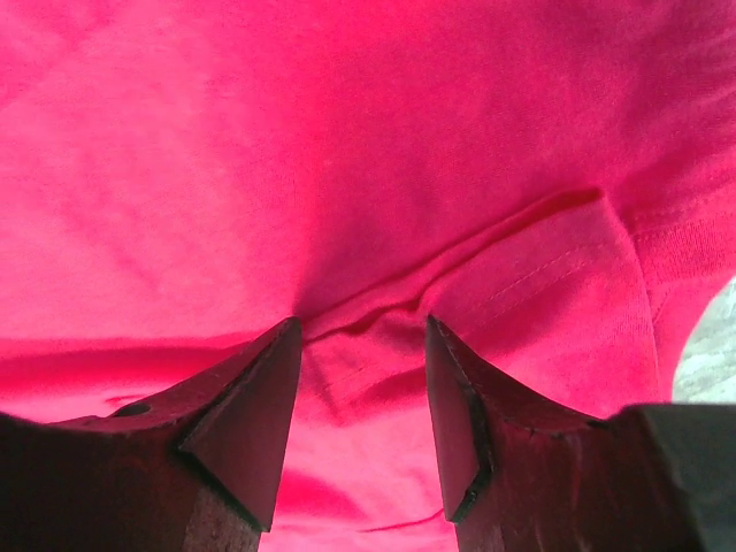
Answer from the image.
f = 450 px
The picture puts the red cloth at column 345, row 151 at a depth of 118 mm.
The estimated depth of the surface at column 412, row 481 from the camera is 217 mm.
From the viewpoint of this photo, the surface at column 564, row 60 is 107 mm away.
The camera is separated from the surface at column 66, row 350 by 156 mm.
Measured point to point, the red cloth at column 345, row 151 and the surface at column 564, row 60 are 57 mm apart.
